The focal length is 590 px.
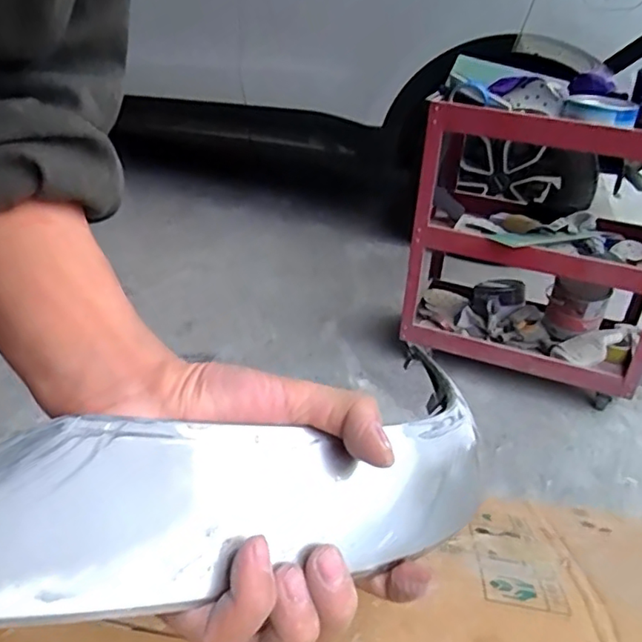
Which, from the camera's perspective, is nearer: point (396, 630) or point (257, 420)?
point (257, 420)

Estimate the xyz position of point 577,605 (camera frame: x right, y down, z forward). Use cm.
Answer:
(18.7, 20.7, 41.1)

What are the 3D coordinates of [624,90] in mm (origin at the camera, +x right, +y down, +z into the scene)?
(743, -563, 1452)

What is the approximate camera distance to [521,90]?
137.6 centimetres

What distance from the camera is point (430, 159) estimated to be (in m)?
1.401

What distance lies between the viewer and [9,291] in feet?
0.804

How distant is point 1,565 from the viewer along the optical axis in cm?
18.1

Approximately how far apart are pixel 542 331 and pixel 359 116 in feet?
3.647

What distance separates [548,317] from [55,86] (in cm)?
172.2

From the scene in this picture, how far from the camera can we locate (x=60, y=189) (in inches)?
10.41

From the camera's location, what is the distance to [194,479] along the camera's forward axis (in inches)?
8.33

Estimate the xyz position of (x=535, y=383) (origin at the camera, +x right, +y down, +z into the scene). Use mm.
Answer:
(669, 197, 1806)

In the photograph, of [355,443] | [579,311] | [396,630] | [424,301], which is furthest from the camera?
[424,301]

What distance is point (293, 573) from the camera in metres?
0.209

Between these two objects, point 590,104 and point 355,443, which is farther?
point 590,104

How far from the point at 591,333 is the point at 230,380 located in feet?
5.661

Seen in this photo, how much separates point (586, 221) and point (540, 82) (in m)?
0.448

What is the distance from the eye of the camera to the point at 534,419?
163.0 centimetres

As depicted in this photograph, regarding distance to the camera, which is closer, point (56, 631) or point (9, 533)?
point (9, 533)

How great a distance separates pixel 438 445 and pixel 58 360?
0.565 ft

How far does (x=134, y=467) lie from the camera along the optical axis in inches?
8.10

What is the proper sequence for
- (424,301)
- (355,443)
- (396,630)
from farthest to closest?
(424,301) → (396,630) → (355,443)

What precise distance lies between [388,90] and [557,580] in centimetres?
205.0
